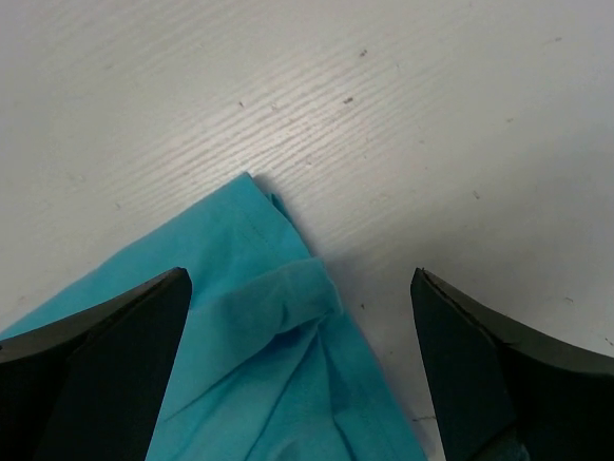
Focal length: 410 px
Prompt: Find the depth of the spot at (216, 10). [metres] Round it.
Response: 0.19

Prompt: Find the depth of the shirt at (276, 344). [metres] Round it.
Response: 0.20

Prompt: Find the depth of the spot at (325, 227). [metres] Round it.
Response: 0.20

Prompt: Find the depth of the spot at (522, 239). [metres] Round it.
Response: 0.19

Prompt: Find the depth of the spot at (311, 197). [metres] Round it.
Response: 0.20

